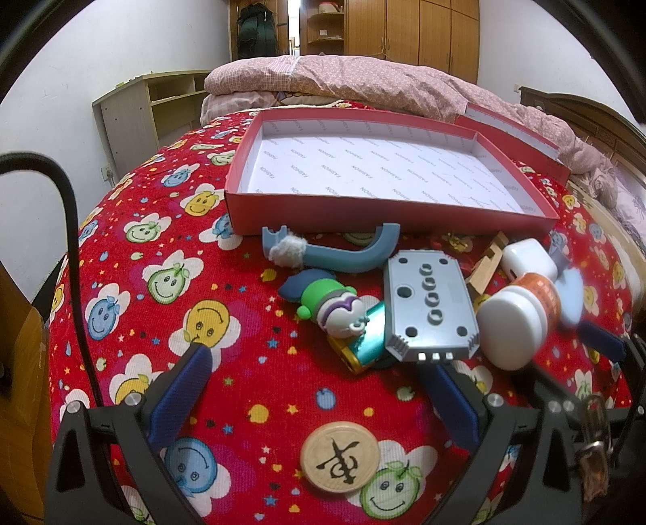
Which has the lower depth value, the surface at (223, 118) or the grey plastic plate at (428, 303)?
The grey plastic plate at (428, 303) is the nearer one.
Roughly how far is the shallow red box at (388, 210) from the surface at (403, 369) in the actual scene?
The distance is about 85 mm.
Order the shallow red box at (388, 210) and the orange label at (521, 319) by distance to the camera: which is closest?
The orange label is closest.
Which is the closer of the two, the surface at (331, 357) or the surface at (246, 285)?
The surface at (331, 357) sits closer.
